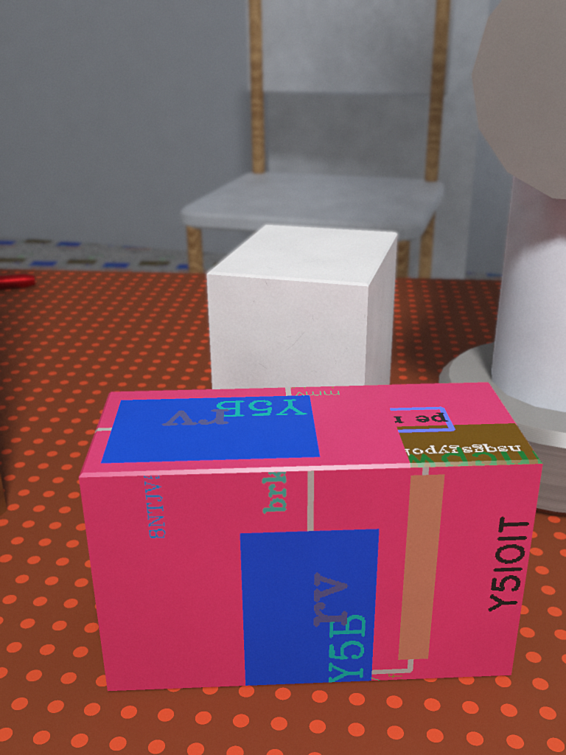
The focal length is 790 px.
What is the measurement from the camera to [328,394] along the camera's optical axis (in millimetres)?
231

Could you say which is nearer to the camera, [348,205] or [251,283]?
[251,283]

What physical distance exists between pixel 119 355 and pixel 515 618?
0.936 feet

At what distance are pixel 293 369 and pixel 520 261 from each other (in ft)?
0.310

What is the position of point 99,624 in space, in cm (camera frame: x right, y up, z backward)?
(-4.9, -6.6, -21.2)

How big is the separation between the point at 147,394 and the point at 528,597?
0.139 meters

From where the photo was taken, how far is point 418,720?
21.3cm

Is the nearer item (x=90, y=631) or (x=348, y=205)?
(x=90, y=631)

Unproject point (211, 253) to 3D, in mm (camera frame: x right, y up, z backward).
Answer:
(-256, 448, -2850)

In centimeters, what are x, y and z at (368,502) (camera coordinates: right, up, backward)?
(2.2, -3.1, -19.9)

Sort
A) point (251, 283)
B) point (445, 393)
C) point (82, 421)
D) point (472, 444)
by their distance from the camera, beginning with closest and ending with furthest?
1. point (472, 444)
2. point (445, 393)
3. point (251, 283)
4. point (82, 421)

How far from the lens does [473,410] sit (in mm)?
222

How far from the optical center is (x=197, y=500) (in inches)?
7.75

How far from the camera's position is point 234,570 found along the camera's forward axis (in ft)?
0.676

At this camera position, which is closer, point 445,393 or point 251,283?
point 445,393

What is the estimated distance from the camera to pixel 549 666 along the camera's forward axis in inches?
9.04

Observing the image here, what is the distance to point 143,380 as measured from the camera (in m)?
0.413

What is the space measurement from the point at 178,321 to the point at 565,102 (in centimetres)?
29.2

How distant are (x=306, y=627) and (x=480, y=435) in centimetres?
7.0

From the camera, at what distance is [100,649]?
237 millimetres

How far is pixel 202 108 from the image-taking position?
2.655 meters

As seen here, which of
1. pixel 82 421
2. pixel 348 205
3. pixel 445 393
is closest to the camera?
pixel 445 393

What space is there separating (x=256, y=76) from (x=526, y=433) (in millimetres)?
1525
